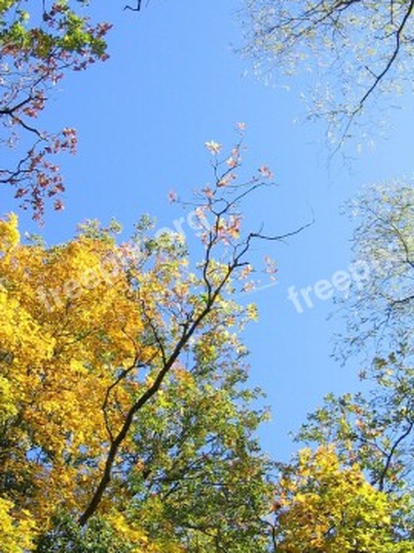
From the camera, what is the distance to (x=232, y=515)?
12.7 m

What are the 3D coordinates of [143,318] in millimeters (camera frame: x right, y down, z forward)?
(-1054, 701, 13137)

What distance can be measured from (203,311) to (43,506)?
11.6 ft

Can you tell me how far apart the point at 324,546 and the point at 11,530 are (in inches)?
144

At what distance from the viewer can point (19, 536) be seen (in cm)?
905

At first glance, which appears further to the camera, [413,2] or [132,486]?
[132,486]

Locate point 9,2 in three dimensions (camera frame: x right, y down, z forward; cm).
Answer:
(-196, -272, 794)

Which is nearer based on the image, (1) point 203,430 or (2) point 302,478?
(2) point 302,478

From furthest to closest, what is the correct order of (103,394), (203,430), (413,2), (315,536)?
(203,430), (103,394), (315,536), (413,2)

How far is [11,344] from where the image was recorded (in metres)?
10.7

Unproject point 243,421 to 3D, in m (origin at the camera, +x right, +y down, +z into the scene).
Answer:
(0.67, 2.71, 14.86)

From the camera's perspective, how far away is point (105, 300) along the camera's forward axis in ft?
42.6

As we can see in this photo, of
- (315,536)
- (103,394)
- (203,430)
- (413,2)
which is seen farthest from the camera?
(203,430)

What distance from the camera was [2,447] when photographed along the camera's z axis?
36.0ft

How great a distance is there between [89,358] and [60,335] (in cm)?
61

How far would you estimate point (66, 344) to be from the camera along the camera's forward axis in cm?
1225

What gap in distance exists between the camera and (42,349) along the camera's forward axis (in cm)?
1106

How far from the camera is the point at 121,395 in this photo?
12.8 m

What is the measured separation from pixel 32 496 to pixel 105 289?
3.69 m

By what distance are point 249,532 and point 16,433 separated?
3842 millimetres

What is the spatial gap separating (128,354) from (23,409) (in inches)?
102

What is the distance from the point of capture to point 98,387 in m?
12.0

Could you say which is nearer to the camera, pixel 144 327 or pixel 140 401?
pixel 140 401
